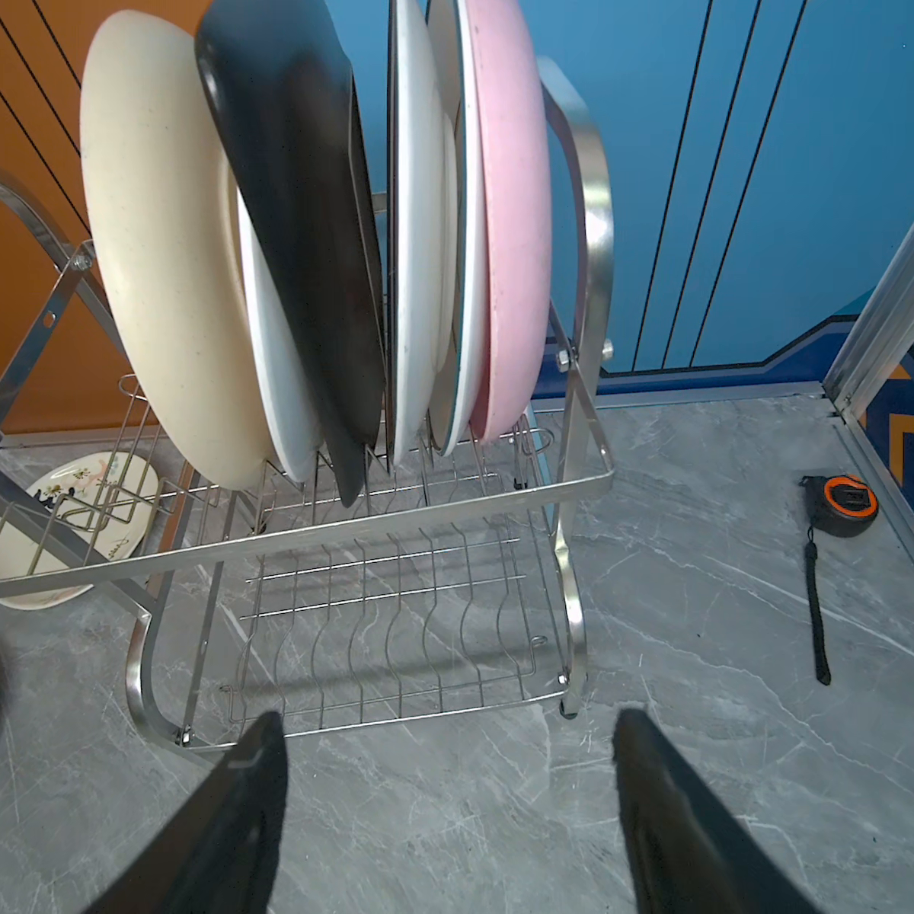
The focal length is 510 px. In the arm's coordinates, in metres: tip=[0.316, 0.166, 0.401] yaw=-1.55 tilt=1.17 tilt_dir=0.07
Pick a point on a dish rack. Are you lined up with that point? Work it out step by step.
Dish rack: pixel (251, 554)
Going straight down, the gripper lands at: (511, 862)
Error right in the image ~ -0.086 m
Error up in the image ~ 0.079 m
Image right, in the arm's axes = (cos(yaw), sin(yaw)) = (cos(-1.55), sin(-1.55)) = (0.021, -1.000)
Image up, in the arm's axes = (-sin(yaw), cos(yaw)) = (1.000, 0.021)
Move = error right * image right + error up * image up = -0.086 * (0.021, -1.000) + 0.079 * (1.000, 0.021) = (0.077, 0.088) m
New position = tip + move = (0.316, 0.166) + (0.077, 0.088) = (0.393, 0.254) m
Distance to move = sqrt(0.077**2 + 0.088**2) = 0.117 m
Lined up (within 0.02 m)? 0.117 >= 0.02, so no
